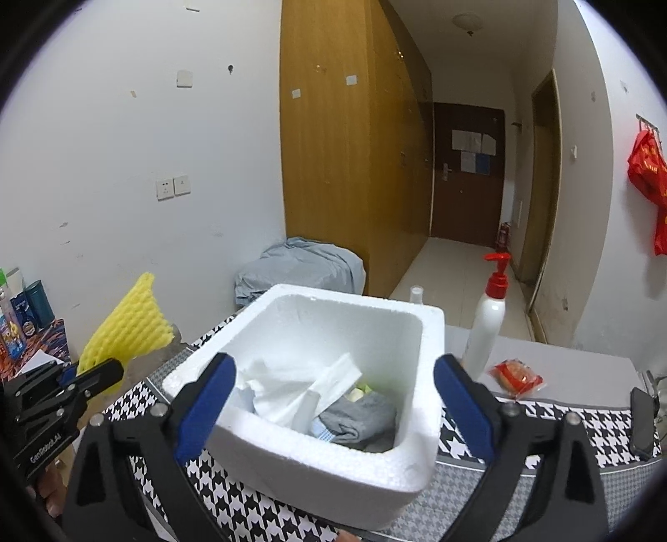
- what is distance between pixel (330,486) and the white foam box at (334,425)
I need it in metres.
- Measured point to point, pixel (330,486) and the white foam box at (334,425) are 0.098 metres apart.
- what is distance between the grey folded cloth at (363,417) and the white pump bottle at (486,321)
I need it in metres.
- Measured point to point, the grey folded cloth at (363,417) and the white pump bottle at (486,321) are 0.179 metres apart.
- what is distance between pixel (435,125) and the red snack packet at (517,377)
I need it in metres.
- Measured point to point, pixel (435,125) and the red snack packet at (517,377) are 3.718 metres apart.
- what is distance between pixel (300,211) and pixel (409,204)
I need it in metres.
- Measured point to point, pixel (300,211) and pixel (409,204) are 1.106 metres apart.
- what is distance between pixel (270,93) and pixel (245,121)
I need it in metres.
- Measured point to point, pixel (270,93) and pixel (245,121) are 0.291 metres apart.
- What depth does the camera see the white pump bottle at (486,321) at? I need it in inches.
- Measured from the camera, the white pump bottle at (486,321) is 10.3 inches away.
